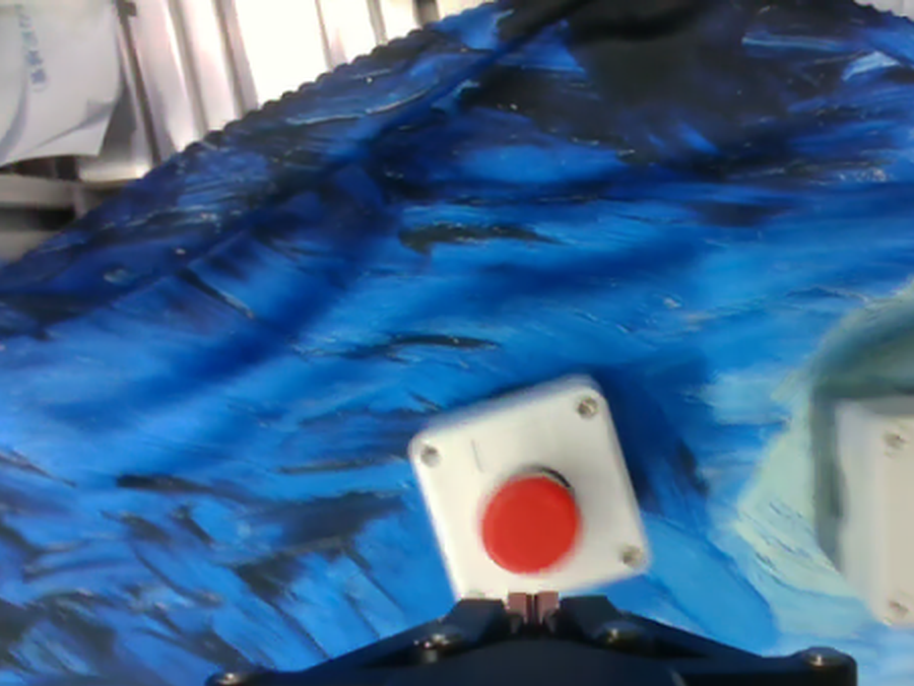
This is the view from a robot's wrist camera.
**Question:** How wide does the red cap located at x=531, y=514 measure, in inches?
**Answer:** Just about 1.3 inches.

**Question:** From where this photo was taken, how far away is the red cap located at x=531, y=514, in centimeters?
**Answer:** Looks like 30.2 centimeters.

